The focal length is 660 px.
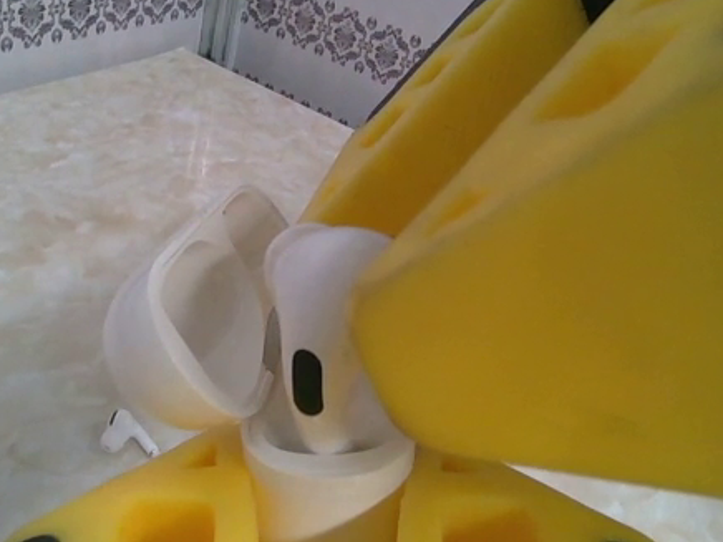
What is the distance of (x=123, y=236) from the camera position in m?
0.489

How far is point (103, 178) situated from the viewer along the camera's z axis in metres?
0.540

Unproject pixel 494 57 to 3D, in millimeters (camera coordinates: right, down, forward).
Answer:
(19, -30, 92)

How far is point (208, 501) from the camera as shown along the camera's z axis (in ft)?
0.229

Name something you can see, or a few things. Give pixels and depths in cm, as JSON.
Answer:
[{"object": "charging case", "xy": [319, 517], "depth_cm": 7.4}]

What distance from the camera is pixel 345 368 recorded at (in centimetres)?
7.5

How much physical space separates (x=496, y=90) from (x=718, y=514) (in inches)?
17.16

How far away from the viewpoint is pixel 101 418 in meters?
0.360

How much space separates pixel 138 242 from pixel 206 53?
18.22 inches

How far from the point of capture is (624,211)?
1.60 inches

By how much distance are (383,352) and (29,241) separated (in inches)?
18.35

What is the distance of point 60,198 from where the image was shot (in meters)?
0.503

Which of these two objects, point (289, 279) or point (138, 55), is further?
point (138, 55)

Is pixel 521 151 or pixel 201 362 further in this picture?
pixel 201 362

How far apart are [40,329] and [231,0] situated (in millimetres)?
580

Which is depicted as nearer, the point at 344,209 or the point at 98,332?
the point at 344,209

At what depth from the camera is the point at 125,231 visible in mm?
493

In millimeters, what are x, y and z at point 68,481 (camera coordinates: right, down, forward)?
(-148, 106, 326)
